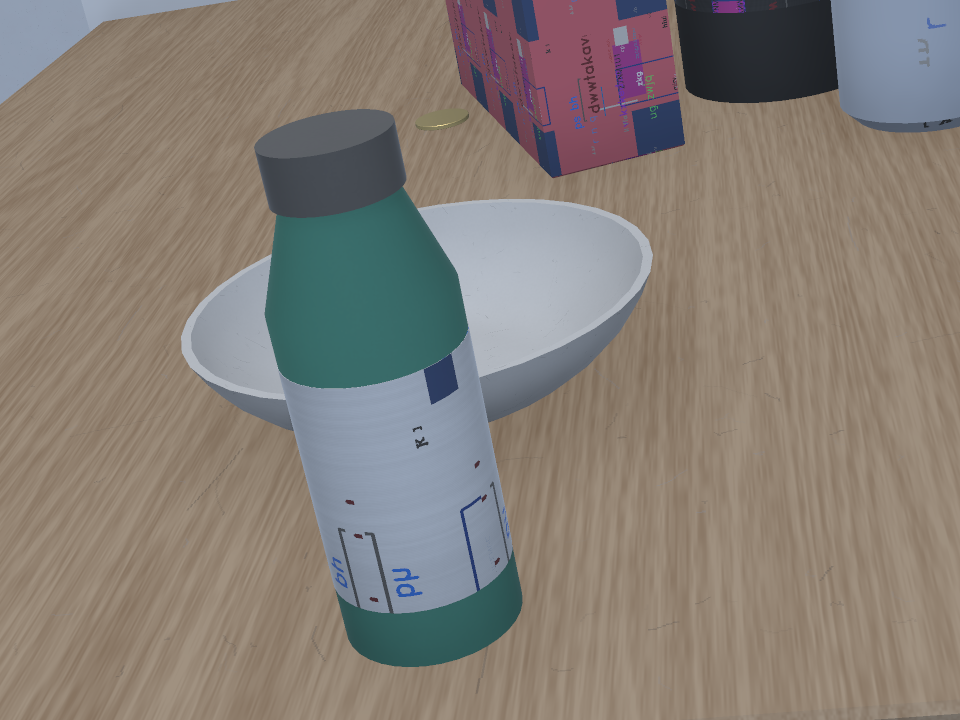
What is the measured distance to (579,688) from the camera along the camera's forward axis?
1.163ft

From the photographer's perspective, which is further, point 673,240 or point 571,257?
point 673,240

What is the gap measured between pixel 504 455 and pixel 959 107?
0.270m

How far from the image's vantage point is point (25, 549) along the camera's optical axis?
18.00 inches

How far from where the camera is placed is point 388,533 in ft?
1.171

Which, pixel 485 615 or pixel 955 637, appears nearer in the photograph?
pixel 955 637

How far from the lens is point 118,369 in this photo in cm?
56.2

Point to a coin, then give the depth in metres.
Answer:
[442, 119], 0.758 metres

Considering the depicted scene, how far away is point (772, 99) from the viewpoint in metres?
0.699

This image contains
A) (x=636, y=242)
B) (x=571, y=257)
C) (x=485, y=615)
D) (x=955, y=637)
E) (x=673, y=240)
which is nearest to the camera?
(x=955, y=637)

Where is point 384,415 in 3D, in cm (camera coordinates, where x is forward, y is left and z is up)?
(34.5, 2.0, -1.2)

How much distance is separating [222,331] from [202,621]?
128mm

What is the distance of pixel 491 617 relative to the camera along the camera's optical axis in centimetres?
37.4

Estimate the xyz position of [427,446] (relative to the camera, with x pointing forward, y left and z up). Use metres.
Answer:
(0.350, 0.011, -0.019)

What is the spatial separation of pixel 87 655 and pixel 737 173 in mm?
332

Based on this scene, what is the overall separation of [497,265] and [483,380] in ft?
0.397

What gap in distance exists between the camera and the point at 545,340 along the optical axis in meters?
0.511

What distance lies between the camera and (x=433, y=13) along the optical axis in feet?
3.174
